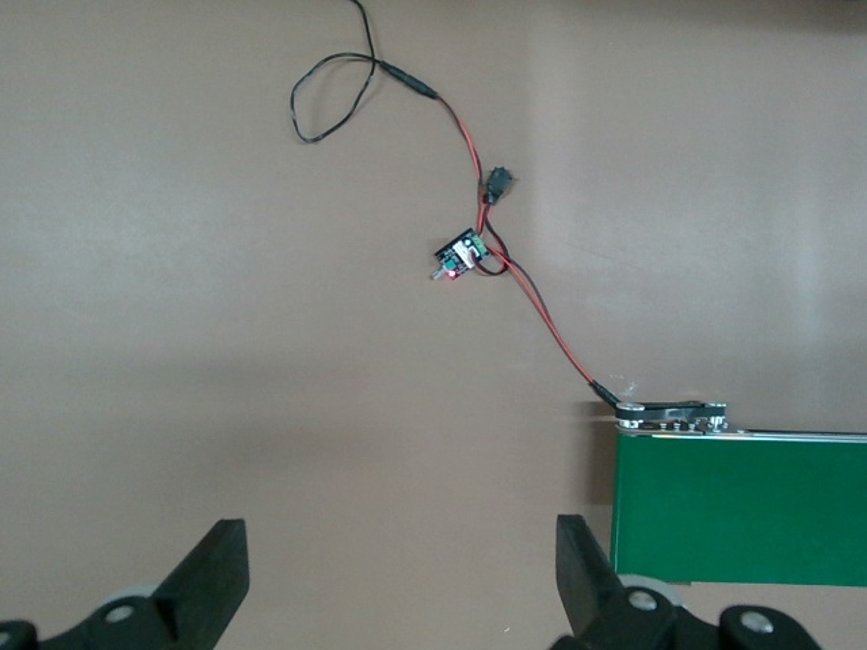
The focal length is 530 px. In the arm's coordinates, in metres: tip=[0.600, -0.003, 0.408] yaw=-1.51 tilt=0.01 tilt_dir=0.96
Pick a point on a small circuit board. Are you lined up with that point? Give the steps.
Small circuit board: pixel (458, 256)
Going straight down, the gripper lands at: (433, 357)
Error right in the image: about 0.030 m
Error up in the image: about 0.109 m
Image right, in the arm's axes = (cos(yaw), sin(yaw)) = (cos(-1.51), sin(-1.51)) = (0.061, -0.998)
Image up, in the arm's axes = (-sin(yaw), cos(yaw)) = (0.998, 0.061)
Move = error right * image right + error up * image up = 0.030 * (0.061, -0.998) + 0.109 * (0.998, 0.061) = (0.111, -0.023) m
Goal = tip + move = (0.600, -0.003) + (0.111, -0.023) = (0.711, -0.026) m
Distance to move = sqrt(0.111^2 + (-0.023)^2) = 0.113 m
Lined up (within 0.02 m)? 0.113 >= 0.02, so no
